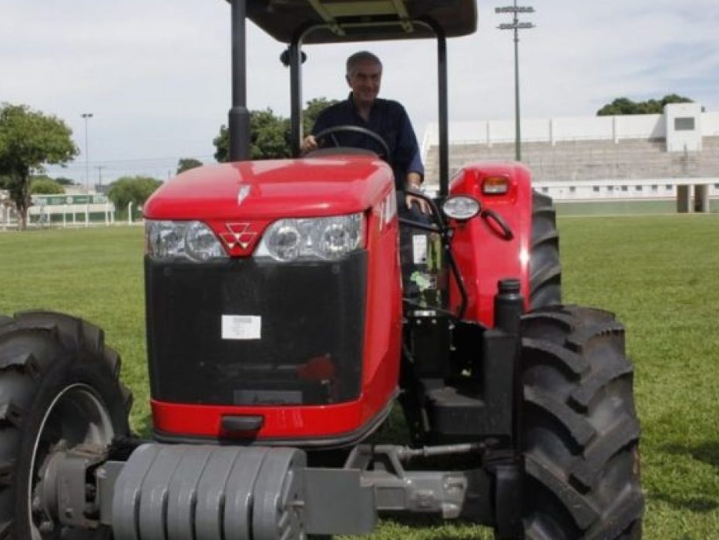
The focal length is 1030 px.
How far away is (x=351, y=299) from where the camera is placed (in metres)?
3.36

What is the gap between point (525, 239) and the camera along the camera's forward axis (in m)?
5.17

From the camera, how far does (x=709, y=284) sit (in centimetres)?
1464

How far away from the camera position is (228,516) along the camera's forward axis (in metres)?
2.94

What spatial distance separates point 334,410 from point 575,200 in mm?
70855

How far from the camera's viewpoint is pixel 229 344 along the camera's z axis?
337cm

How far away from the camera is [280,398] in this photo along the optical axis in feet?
11.0

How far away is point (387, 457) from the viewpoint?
365 cm

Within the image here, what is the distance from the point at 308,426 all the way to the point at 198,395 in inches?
15.3

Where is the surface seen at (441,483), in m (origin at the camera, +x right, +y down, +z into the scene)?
(0.29, 0.74, 3.55)

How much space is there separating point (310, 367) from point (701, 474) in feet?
9.25

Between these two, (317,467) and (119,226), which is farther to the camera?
(119,226)

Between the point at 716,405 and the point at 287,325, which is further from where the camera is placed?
the point at 716,405

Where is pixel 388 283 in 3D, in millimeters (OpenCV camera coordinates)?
(101, 48, 3651)

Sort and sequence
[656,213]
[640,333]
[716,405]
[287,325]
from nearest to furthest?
[287,325], [716,405], [640,333], [656,213]

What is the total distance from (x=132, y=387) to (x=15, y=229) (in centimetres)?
6560

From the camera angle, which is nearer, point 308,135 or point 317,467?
point 317,467

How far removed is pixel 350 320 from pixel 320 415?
32 centimetres

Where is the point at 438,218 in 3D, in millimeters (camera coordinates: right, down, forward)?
(351, -227, 4541)

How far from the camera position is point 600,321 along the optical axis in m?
3.86

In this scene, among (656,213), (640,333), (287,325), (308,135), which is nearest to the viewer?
(287,325)

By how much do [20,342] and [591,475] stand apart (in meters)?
2.06

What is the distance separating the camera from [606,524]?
3.28 m
